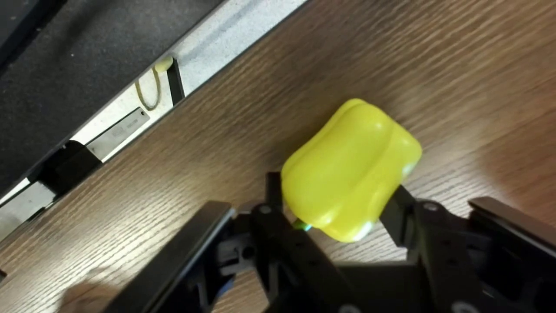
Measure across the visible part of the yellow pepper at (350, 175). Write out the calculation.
Physical size: about 4.6 cm
Edges: (305, 143), (387, 202)
Size in the image = sqrt((387 - 305)^2 + (202 - 143)^2) = 101 px
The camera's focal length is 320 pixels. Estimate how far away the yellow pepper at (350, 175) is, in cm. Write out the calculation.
Distance = focal length * physical size / size in the image = 320 * 4.6 / 101 = 14.6 cm
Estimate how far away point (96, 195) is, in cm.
19.1
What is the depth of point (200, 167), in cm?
17.8
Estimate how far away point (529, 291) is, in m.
0.10
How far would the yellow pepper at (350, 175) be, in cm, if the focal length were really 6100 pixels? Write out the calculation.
Distance = focal length * physical size / size in the image = 6100 * 4.6 / 101 = 277.8 cm
